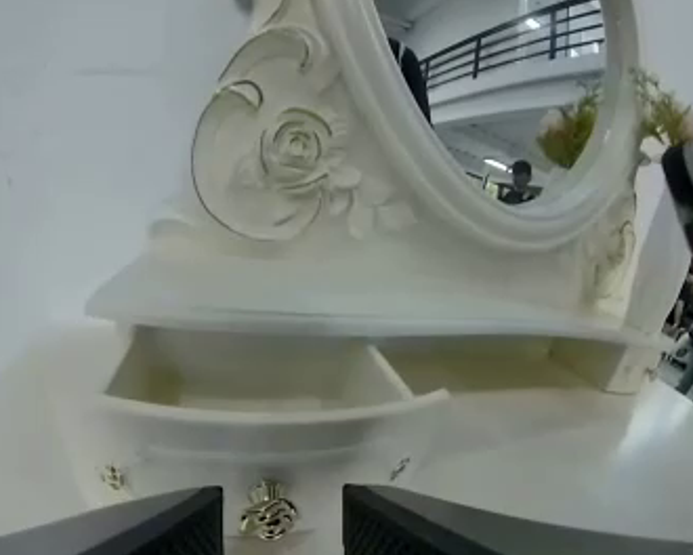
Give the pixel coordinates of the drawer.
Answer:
(257, 385)

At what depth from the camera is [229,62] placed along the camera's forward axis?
0.23 metres

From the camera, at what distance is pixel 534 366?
397 mm

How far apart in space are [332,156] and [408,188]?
3.11 inches

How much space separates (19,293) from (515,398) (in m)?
0.53

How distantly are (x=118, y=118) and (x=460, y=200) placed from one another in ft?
1.07

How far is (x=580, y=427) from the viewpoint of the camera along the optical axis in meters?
0.28

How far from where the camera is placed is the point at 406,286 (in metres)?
0.34

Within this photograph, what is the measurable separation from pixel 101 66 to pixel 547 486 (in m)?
0.50

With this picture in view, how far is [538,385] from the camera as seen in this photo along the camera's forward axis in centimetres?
35.0

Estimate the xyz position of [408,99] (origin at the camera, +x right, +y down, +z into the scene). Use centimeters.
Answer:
(5.8, -15.8, 27.5)

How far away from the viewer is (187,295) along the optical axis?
0.545 feet

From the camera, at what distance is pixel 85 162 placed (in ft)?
0.73

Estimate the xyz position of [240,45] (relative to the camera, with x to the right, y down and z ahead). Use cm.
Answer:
(-7.9, -19.5, 23.0)

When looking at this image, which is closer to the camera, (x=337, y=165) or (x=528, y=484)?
(x=528, y=484)

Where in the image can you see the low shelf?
(349,301)

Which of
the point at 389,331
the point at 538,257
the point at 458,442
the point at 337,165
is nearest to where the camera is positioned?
the point at 389,331

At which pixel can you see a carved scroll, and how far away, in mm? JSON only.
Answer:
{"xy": [286, 154], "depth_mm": 253}

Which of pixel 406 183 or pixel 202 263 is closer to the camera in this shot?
pixel 202 263

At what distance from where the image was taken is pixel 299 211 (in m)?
0.28
